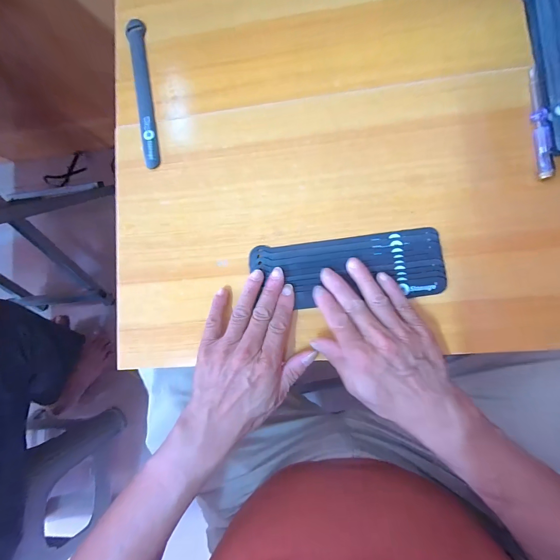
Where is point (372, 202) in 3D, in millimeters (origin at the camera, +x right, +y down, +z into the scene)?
(103, -87, 325)

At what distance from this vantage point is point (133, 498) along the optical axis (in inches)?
10.68

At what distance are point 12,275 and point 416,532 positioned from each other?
3.864 feet

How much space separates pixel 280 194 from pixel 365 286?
14.2cm

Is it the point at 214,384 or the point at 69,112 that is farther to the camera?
the point at 69,112

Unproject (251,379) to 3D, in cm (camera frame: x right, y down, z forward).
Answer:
(-2.7, 9.5, 27.9)

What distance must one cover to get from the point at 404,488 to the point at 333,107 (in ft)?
1.349

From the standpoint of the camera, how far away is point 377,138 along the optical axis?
32.8 centimetres

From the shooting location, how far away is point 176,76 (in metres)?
0.377

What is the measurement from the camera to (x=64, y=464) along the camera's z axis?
0.694m

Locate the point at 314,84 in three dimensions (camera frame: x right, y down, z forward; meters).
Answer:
(0.043, -0.244, 0.364)

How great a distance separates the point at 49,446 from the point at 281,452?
61.8 centimetres

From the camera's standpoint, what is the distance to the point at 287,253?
32.8 cm

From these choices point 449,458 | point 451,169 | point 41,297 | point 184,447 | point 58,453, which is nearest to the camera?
point 449,458

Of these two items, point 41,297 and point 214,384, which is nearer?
point 214,384

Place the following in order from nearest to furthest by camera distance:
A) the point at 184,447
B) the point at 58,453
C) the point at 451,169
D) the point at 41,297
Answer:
the point at 184,447
the point at 451,169
the point at 58,453
the point at 41,297

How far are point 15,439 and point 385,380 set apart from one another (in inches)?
26.32

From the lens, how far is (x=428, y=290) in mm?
301

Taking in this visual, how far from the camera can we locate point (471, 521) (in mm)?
256

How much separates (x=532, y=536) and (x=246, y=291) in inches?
12.69

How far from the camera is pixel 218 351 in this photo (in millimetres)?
295

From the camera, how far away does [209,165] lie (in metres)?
0.358

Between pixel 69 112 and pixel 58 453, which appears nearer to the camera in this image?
pixel 58 453
